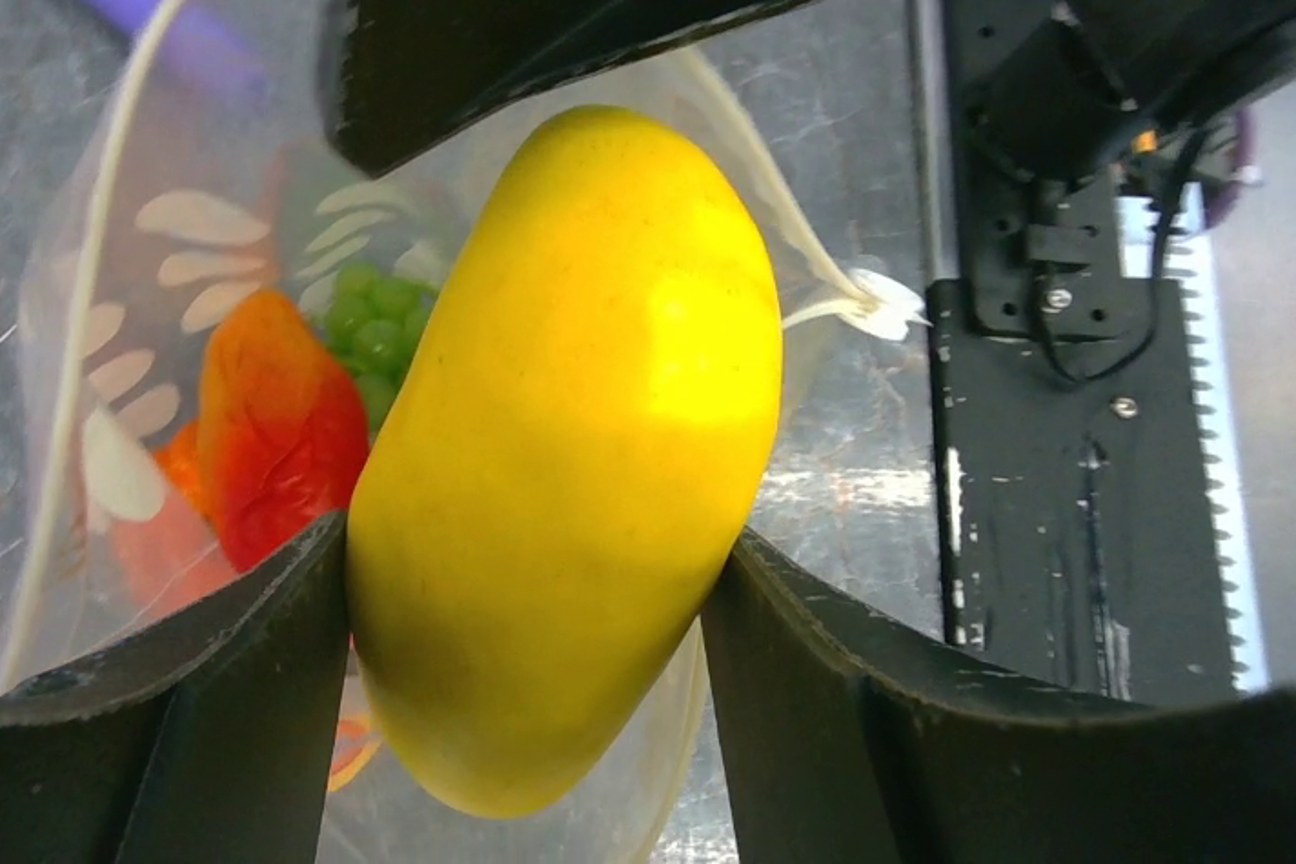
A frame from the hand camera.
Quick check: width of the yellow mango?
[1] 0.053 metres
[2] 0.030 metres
1
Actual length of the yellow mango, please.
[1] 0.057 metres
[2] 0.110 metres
2
